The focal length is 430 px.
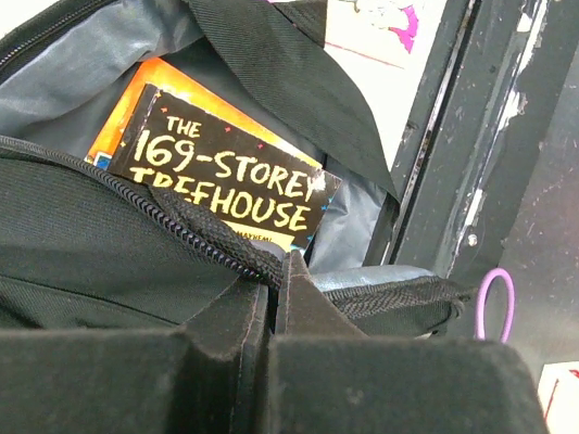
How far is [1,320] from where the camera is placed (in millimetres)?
216

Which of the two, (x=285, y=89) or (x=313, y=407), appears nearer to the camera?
(x=313, y=407)

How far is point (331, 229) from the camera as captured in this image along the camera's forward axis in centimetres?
31.0

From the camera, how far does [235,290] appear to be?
10.6cm

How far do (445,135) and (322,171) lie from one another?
0.546 feet

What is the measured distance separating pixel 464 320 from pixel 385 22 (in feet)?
0.971

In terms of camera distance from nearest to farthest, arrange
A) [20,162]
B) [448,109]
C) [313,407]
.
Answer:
[313,407]
[20,162]
[448,109]

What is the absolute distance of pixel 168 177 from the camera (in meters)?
0.245

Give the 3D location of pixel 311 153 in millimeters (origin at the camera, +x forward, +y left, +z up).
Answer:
(285, -15, 43)

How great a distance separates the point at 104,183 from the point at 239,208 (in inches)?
3.88

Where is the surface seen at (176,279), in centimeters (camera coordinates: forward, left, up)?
(20.1, 5.3, -2.9)

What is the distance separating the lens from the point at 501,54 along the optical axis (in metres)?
0.376

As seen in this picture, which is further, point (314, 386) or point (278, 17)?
point (278, 17)

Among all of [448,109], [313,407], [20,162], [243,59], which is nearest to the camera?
[313,407]

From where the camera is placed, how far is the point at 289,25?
27.9cm

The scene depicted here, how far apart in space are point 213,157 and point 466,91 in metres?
0.251

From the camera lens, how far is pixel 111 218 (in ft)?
0.601

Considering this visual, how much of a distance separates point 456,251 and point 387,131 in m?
0.141

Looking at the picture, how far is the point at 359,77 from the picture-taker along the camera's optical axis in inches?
13.16

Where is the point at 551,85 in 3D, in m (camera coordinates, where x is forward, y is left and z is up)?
(0.401, -0.255, 0.128)

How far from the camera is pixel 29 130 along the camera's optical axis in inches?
8.46

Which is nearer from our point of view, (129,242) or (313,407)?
(313,407)

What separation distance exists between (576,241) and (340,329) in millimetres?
496
